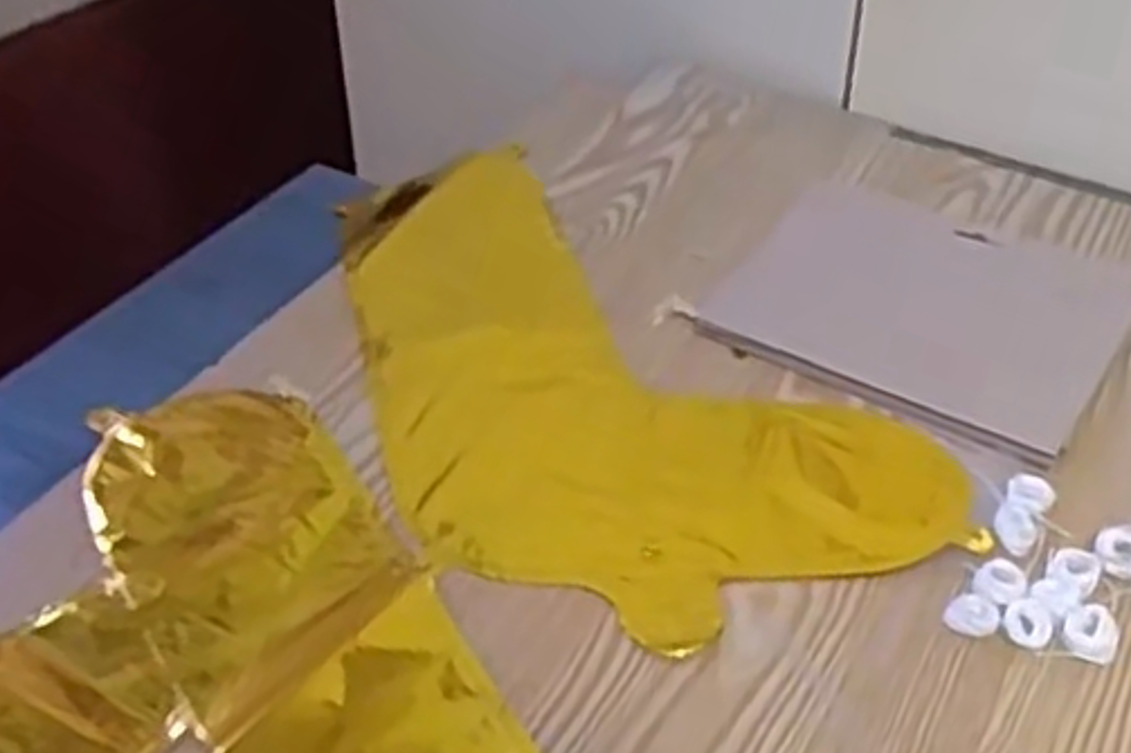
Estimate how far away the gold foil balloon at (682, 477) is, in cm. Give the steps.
Edge pixels: (364, 205), (896, 570)
Actual size: about 32.3 cm
Apparent size = sqrt((896 - 364)^2 + (570 - 205)^2) = 645 px
Focal length: about 1320 px
Depth = focal length * actual size / apparent size = 1320 * 32.3 / 645 = 66.1 cm
